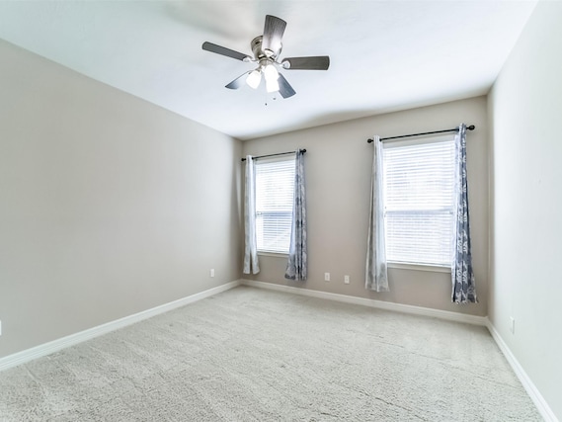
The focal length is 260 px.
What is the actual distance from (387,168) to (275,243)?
2120 millimetres

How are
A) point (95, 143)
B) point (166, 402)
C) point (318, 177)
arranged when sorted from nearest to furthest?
point (166, 402) → point (95, 143) → point (318, 177)

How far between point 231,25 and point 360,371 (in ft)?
9.30

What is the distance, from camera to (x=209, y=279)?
4042 millimetres

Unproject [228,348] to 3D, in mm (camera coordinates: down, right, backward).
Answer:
(1297, -495, -2410)

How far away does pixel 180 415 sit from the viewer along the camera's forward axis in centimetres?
158

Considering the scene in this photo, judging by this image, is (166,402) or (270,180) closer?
(166,402)

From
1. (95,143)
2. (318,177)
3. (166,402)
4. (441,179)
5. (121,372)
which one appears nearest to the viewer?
(166,402)

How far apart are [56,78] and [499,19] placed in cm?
367

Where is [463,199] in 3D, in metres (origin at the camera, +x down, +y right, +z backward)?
(-0.13, 2.07, -2.95)

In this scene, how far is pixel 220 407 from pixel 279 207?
9.97 feet

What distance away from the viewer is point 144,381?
1.90m

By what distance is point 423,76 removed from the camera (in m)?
2.62

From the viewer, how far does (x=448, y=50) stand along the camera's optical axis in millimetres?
2216

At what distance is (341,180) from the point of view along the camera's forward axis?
382 cm

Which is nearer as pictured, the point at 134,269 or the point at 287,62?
the point at 287,62

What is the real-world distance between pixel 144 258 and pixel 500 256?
3863mm

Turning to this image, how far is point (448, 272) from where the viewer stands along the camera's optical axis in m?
3.12

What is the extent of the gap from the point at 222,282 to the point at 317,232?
180cm

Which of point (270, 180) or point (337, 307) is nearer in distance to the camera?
point (337, 307)

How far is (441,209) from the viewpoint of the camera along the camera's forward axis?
10.4 feet

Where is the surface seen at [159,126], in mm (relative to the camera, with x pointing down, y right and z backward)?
(-1090, -1564, -3274)

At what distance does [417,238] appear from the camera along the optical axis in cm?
332
